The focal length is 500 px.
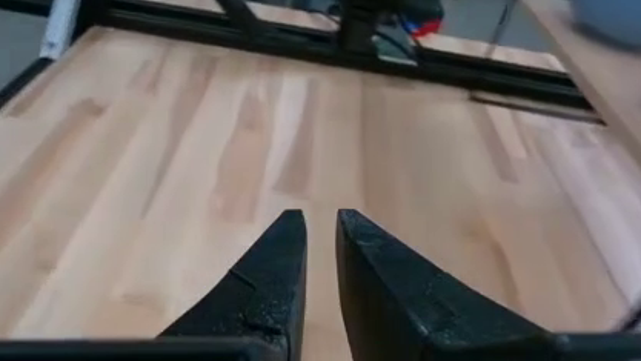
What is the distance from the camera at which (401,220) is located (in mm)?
459

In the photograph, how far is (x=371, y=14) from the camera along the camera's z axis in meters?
0.652

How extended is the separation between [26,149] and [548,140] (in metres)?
0.573

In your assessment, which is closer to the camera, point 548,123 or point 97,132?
point 97,132

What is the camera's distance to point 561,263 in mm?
455

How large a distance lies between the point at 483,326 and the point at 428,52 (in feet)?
2.285

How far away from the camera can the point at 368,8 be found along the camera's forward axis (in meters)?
0.647

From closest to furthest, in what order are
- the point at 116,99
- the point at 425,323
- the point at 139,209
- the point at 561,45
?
1. the point at 425,323
2. the point at 139,209
3. the point at 561,45
4. the point at 116,99

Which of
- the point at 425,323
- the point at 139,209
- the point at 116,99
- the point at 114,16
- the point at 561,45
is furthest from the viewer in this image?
the point at 114,16

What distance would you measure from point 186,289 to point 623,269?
37.5 cm

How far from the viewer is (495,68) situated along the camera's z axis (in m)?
0.726

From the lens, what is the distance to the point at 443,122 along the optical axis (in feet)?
2.013

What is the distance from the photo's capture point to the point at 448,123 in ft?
2.020

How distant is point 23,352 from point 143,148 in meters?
0.466

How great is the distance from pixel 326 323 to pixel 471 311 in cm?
30.3

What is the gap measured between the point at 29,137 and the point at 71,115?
50 mm

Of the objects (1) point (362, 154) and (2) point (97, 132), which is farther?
(1) point (362, 154)

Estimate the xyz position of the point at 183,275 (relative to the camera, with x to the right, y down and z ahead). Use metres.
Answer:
(-0.101, 0.070, 0.365)

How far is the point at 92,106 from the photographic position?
0.509m

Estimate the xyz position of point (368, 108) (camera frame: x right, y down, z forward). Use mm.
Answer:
(56, -88, 609)

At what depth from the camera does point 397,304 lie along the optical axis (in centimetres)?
7.2

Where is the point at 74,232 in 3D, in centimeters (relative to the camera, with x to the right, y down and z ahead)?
(-19.0, 4.0, 37.5)

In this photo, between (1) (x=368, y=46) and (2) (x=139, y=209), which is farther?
(1) (x=368, y=46)
